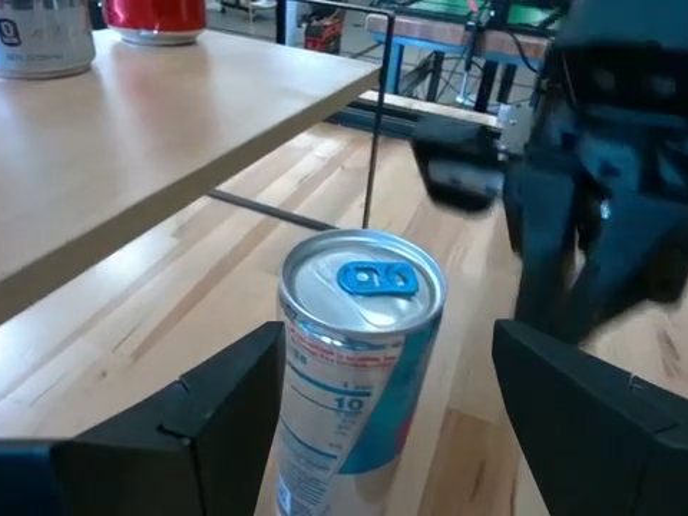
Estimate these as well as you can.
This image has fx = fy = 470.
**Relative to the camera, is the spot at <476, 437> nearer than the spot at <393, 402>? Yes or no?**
no

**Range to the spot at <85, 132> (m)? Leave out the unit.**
0.185

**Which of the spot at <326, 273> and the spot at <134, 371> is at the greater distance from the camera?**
spot at <134, 371>

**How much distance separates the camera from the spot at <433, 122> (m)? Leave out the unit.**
0.223

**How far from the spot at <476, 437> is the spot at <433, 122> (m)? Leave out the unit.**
0.170

